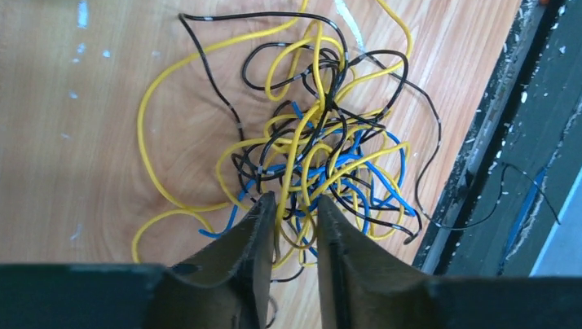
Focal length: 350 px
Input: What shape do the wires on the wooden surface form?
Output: a messy, looping tangle
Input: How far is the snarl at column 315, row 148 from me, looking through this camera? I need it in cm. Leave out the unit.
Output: 14.4
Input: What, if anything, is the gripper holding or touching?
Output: The gripper's fingers are at the edge of a tangle of wires, with yellow wire between them.
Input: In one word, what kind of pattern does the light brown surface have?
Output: Woodgrain
